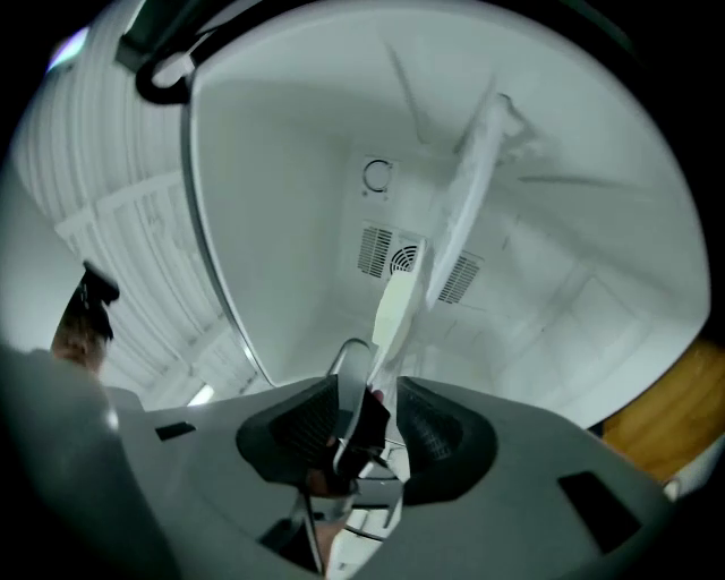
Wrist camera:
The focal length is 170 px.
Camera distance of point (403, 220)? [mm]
250 millimetres.

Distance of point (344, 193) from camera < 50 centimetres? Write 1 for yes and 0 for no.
1

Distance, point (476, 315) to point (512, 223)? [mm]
174 millimetres.

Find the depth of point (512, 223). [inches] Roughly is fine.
8 inches.

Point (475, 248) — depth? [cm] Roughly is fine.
24 centimetres.

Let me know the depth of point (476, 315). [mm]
292 millimetres.

